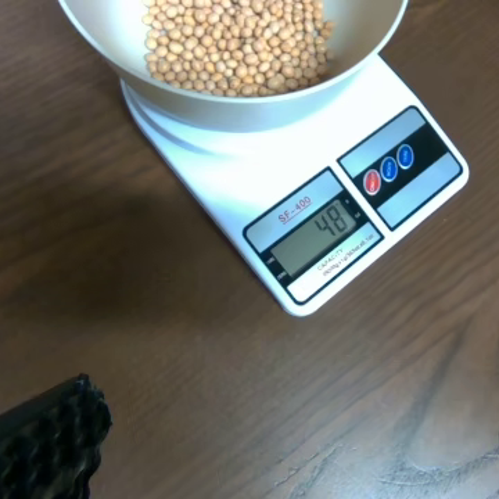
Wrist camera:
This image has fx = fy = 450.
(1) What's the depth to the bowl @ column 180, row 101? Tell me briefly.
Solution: Close to 0.192 m.
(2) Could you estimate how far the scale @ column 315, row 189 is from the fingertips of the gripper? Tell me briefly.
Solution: I estimate 0.188 m.
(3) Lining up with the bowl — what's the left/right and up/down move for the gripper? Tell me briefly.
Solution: The move is 0.054 m left and 0.044 m up.
